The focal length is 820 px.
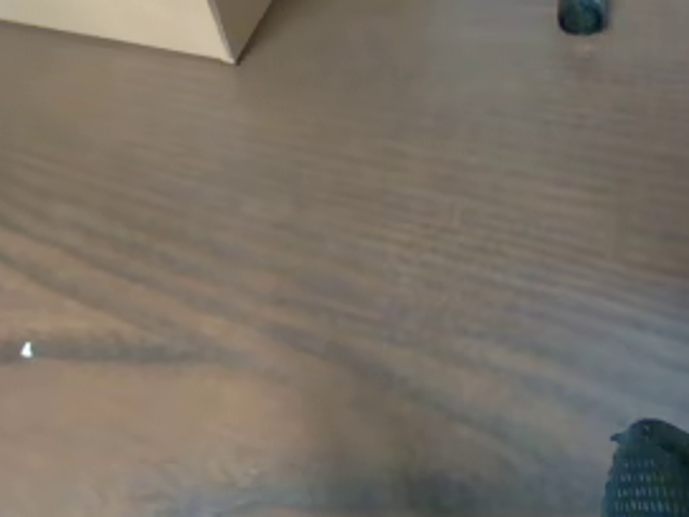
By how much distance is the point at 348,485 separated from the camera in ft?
0.689

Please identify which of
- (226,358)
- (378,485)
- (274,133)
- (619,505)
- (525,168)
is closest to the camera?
(619,505)

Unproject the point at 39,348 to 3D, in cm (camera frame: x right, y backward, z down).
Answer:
(-9.2, -24.1, 2.7)

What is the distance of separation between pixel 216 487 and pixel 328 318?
55mm

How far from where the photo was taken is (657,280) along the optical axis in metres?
0.228

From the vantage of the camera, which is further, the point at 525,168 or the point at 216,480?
the point at 525,168

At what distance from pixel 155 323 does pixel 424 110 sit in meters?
0.109

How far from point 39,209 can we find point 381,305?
122 millimetres

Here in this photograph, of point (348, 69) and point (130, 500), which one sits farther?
point (348, 69)

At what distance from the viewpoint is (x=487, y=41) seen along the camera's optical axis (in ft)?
0.918

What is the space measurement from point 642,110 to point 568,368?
0.087m

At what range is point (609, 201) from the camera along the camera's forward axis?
0.242 meters

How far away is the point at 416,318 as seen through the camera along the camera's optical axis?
0.231m

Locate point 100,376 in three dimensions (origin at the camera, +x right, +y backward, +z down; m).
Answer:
(-0.071, -0.233, 0.034)

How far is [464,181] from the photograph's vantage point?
9.91 inches

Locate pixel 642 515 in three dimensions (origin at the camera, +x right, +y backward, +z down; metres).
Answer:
(0.031, -0.097, 0.027)

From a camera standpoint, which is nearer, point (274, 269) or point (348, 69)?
point (274, 269)

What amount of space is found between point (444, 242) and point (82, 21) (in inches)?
6.33

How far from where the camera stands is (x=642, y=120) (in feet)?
0.836

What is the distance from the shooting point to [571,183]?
246 mm

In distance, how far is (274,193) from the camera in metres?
0.259

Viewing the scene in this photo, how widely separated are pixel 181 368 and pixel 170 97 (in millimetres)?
106

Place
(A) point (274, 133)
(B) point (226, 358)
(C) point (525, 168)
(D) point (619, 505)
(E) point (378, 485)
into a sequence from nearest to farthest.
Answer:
(D) point (619, 505) → (E) point (378, 485) → (B) point (226, 358) → (C) point (525, 168) → (A) point (274, 133)
